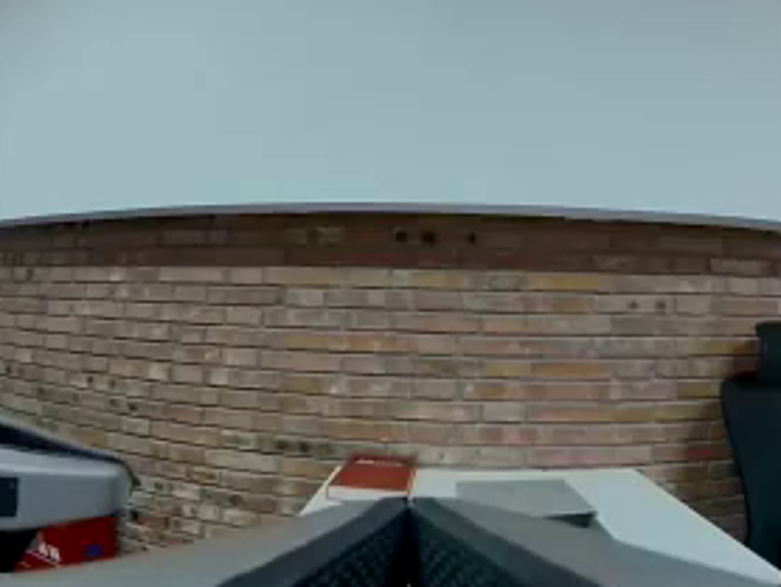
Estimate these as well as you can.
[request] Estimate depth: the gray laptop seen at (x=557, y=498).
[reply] It's 28.8 inches away.
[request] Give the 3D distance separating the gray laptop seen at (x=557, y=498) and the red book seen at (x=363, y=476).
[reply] It's about 16.4 inches.
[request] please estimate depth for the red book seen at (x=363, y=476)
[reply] Close to 35.0 inches.
